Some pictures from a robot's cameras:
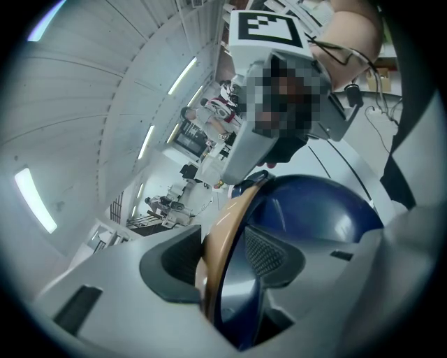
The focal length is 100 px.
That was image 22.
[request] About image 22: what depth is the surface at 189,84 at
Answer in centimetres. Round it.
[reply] 347
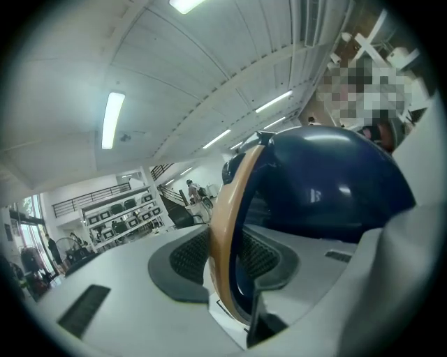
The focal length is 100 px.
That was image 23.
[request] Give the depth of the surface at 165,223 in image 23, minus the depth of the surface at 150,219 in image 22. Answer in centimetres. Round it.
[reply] -222
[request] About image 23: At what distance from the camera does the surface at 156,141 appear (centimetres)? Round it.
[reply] 259
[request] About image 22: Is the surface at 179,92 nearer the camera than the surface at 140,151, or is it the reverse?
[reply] surface at 140,151
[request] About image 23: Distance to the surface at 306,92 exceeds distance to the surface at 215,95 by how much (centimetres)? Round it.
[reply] 94
